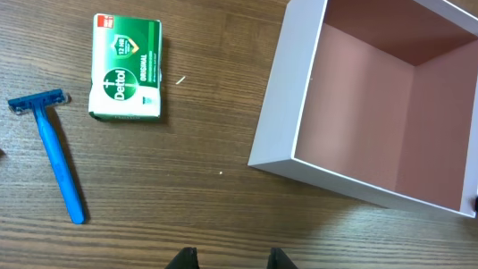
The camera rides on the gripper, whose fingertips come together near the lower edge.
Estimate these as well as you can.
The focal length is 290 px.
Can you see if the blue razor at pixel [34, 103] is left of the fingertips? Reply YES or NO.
YES

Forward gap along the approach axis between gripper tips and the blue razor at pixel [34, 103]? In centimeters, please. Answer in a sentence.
The approach depth from the fingertips to the blue razor at pixel [34, 103] is about 16 cm.

